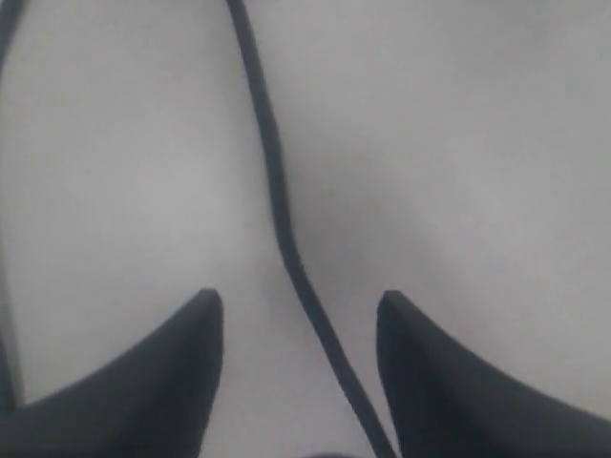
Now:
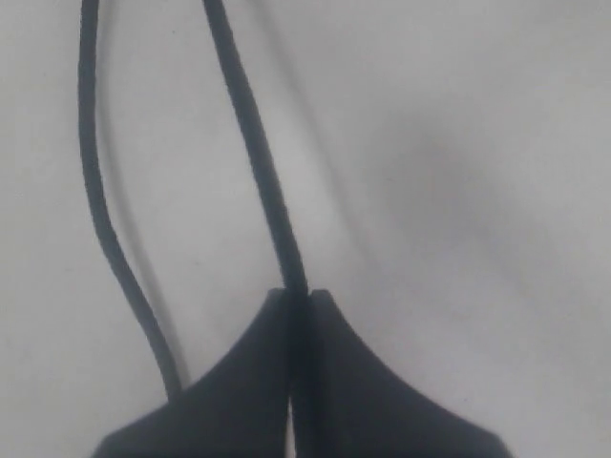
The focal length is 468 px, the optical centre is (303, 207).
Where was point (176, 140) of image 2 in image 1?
[17, 177]
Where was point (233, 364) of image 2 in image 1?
on the gripper
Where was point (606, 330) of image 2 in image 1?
hidden
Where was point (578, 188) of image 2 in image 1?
[430, 280]
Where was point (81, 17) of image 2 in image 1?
out of view
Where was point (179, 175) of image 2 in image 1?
[14, 216]
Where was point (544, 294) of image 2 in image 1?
hidden
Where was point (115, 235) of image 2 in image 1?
out of view
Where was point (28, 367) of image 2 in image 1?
out of view
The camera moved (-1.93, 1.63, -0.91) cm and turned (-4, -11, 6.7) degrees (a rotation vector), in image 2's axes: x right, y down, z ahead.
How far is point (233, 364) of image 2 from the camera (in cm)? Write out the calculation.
Same point in image 1: it moves with the camera, so can't triangulate
Depth by eye: about 7.9 cm
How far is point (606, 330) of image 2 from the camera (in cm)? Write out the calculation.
Same point in image 1: hidden, so can't triangulate
Depth by eye: about 18.7 cm
